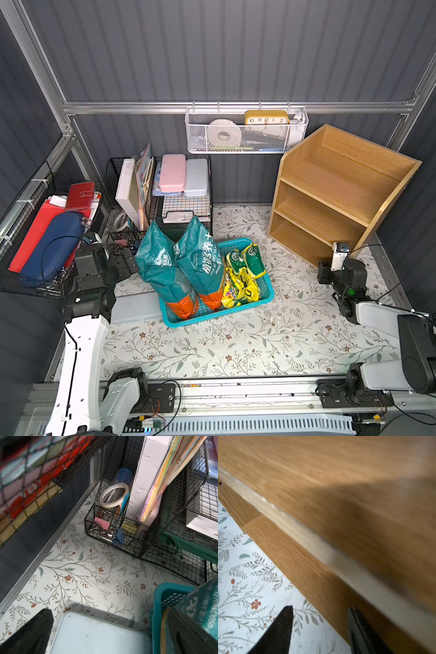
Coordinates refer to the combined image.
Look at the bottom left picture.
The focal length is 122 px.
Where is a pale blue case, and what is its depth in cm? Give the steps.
Location: (100, 634)
Opposite edges: (55, 632), (142, 632)
Span in the image = 142 − 55 = 87 px
Actual span ≈ 19.3 cm
Depth = focal length × actual span ÷ span in the image = 122 × 19.3 ÷ 87 = 27.1 cm
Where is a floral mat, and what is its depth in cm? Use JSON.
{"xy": [85, 572], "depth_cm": 34.5}
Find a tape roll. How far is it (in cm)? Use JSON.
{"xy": [115, 495], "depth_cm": 37.7}
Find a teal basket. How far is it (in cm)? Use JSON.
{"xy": [159, 593], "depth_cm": 24.1}
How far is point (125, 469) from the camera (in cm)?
45.8
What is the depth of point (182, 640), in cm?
7.7
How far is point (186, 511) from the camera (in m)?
0.273
